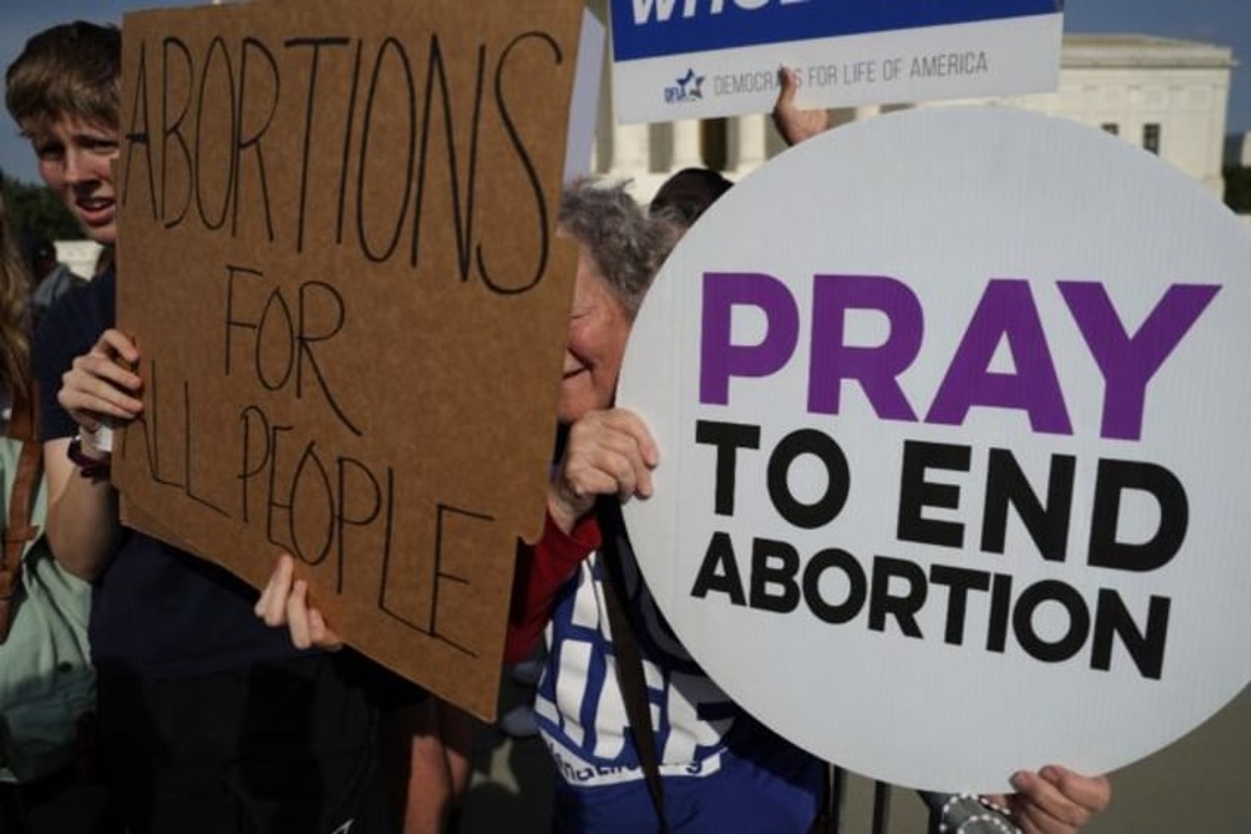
Prompt: Give the 3D distance separating the blue and white jersey @ (599, 695) and the dark t-shirt @ (146, 569). Use m.
Response: That's roughly 0.52 metres.

